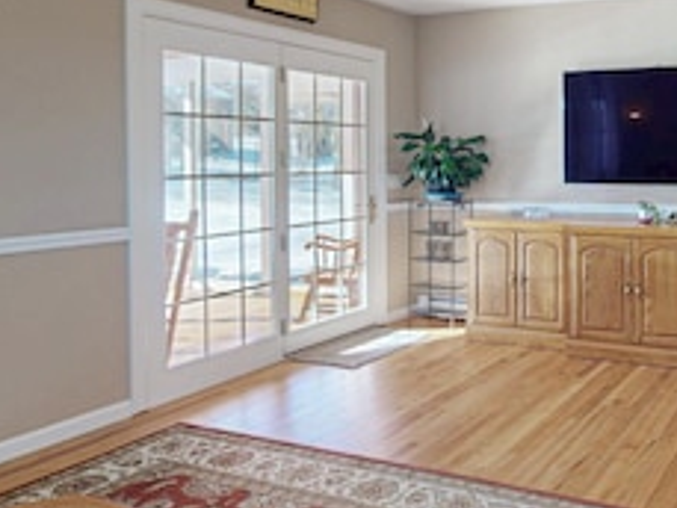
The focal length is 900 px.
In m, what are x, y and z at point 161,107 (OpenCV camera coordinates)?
(-0.90, -0.73, 4.58)

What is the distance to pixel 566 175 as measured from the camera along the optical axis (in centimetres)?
653

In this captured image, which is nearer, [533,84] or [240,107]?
[240,107]

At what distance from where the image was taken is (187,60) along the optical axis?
483cm

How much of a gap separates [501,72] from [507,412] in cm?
316

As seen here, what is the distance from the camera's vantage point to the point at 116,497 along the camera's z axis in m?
3.33

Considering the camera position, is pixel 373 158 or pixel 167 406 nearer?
pixel 167 406

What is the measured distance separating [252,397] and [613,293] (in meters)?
2.48

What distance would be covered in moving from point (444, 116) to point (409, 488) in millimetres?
4186

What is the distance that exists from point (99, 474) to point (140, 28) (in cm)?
218

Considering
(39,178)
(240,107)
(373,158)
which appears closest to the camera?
(39,178)

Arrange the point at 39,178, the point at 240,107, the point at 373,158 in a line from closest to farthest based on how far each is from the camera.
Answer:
1. the point at 39,178
2. the point at 240,107
3. the point at 373,158

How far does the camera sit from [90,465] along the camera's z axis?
3.71m

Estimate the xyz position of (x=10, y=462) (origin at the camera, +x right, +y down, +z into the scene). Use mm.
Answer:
(-1397, 890, 3772)

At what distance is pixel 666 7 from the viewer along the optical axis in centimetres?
617

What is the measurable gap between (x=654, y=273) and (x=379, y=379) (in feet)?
6.25

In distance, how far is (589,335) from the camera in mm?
5854

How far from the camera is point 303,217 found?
585 centimetres

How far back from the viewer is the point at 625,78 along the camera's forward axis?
20.4ft

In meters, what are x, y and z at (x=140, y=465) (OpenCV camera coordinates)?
(-0.83, 0.88, 3.70)

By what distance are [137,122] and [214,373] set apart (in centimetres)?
148

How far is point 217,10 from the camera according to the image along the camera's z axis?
499 centimetres
